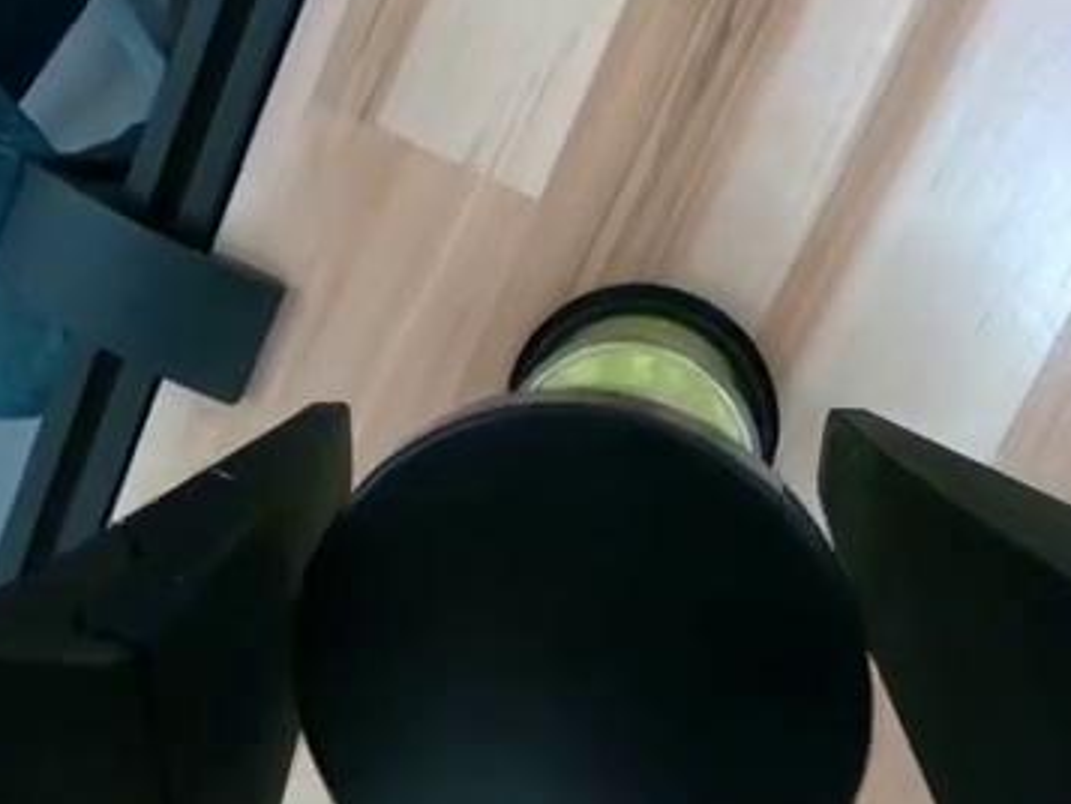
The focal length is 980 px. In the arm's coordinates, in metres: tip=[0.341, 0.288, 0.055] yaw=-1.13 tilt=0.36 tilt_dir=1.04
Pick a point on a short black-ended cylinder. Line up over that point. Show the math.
Short black-ended cylinder: at (586, 619)
Going straight down, the gripper lands at: (593, 450)
Offset right in the picture ≈ 0.004 m
Offset up in the picture ≈ -0.004 m
Picture right, in the arm's axes = (cos(yaw), sin(yaw)) = (cos(-1.13), sin(-1.13)) = (0.427, -0.904)
Picture up, in the arm's axes = (-sin(yaw), cos(yaw)) = (0.904, 0.427)
Move = offset right * picture right + offset up * picture up = 0.004 * (0.427, -0.904) + (-0.004) * (0.904, 0.427) = (-0.002, -0.005) m
Goal = tip + move = (0.341, 0.288) + (-0.002, -0.005) = (0.339, 0.283) m
Distance to move = sqrt((-0.002)^2 + (-0.005)^2) = 0.005 m
Lined up to begin with (within 0.02 m)? 0.005 < 0.02, so yes
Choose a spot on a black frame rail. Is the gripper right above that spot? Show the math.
Black frame rail: at (181, 187)
Going straight down, the gripper lands at: (593, 450)
Offset right in the picture ≈ -0.085 m
Offset up in the picture ≈ 0.032 m
Picture right, in the arm's axes = (cos(yaw), sin(yaw)) = (cos(-1.13), sin(-1.13)) = (0.427, -0.904)
Picture up, in the arm's axes = (-sin(yaw), cos(yaw)) = (0.904, 0.427)
Move = offset right * picture right + offset up * picture up = -0.085 * (0.427, -0.904) + 0.032 * (0.904, 0.427) = (-0.007, 0.091) m
Goal = tip + move = (0.341, 0.288) + (-0.007, 0.091) = (0.334, 0.379) m
Distance to move = sqrt((-0.007)^2 + 0.091^2) = 0.091 m
Lined up (within 0.02 m)? 0.091 >= 0.02, so no
